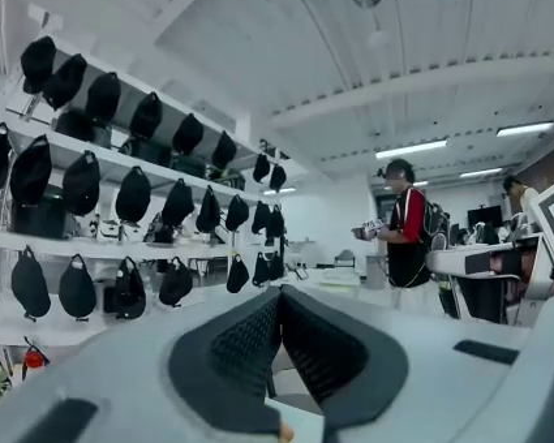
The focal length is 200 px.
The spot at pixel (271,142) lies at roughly two hundred eighty-two centimetres from the camera.
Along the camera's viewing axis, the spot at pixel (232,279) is one hundred twenty-seven centimetres out.
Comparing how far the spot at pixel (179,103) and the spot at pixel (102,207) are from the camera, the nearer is the spot at pixel (179,103).
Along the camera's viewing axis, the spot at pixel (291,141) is three hundred nineteen centimetres out.
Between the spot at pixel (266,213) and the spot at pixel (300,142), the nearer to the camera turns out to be the spot at pixel (266,213).
